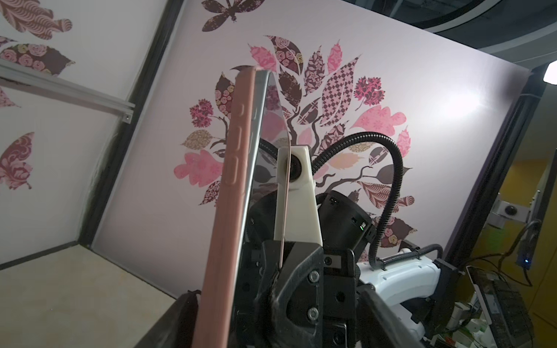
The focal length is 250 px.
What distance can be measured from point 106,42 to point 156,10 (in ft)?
0.637

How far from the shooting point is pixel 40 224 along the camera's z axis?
0.671 m

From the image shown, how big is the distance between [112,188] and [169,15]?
0.555 meters

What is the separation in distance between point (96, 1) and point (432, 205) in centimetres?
98.2

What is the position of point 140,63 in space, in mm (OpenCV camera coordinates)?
(-432, -324, 763)

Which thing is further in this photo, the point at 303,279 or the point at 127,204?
the point at 127,204

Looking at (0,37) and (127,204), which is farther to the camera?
(127,204)

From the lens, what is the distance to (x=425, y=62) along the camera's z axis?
0.699 m

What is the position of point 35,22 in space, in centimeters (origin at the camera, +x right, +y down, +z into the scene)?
(-48.5, -28.3, 48.1)

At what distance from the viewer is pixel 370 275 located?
1.159 ft

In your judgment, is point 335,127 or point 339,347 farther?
point 335,127

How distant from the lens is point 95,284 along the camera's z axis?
642 mm

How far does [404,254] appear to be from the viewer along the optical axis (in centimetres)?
41.8

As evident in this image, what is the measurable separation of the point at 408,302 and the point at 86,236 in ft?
3.036

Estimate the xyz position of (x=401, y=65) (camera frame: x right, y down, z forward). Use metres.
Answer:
(0.353, -0.291, 0.707)

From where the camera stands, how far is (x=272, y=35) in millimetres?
750

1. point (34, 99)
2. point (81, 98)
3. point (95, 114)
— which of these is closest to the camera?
point (34, 99)

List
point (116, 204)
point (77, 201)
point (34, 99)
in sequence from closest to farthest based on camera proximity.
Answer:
point (34, 99) → point (77, 201) → point (116, 204)

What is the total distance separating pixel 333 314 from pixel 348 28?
755 millimetres

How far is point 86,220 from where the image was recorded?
80.8 cm

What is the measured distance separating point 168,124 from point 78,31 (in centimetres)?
30.4

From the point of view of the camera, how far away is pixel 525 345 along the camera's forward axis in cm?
68.4

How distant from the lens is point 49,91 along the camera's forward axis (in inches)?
22.15
